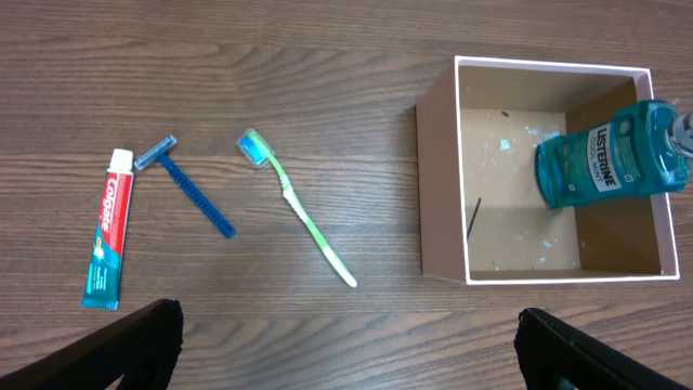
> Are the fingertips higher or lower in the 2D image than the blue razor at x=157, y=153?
In the 2D image, the fingertips appear lower than the blue razor at x=157, y=153.
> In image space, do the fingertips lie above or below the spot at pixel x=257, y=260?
In the image, the fingertips are below the spot at pixel x=257, y=260.
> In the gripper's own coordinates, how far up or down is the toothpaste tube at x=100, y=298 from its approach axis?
It's 14.8 centimetres down in the gripper's frame.
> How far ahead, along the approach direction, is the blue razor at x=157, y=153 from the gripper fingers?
Roughly 24.4 centimetres.
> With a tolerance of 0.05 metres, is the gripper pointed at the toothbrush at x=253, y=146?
nope
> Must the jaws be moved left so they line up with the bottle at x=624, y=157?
nope
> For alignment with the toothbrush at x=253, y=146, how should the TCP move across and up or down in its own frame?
You'd move 9.3 centimetres left and 3.8 centimetres down.
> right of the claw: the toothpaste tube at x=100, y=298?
nope
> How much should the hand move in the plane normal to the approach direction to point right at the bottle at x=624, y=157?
You'd move 23.0 centimetres right and 2.6 centimetres down.
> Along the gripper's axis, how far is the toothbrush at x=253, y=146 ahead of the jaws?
26.4 centimetres more.
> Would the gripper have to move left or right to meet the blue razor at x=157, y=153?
Looks like left.
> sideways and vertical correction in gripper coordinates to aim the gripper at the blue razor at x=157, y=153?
Shift 18.0 centimetres left and 3.8 centimetres down.
